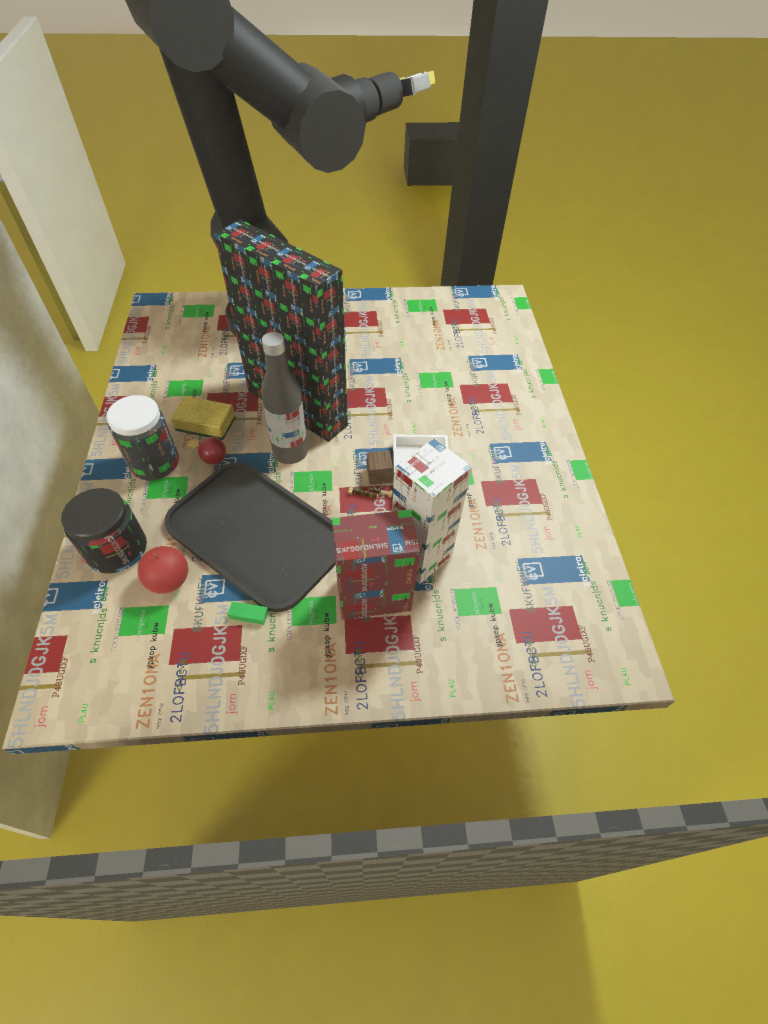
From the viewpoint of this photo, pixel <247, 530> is 89.4 cm away.
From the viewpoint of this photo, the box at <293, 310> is 83.0 cm away.
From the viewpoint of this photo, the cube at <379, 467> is 92.9 cm away.
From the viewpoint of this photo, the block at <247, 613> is 80.2 cm away.
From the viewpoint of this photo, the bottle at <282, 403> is 86.6 cm away.
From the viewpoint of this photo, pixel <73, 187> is 192.7 cm away.
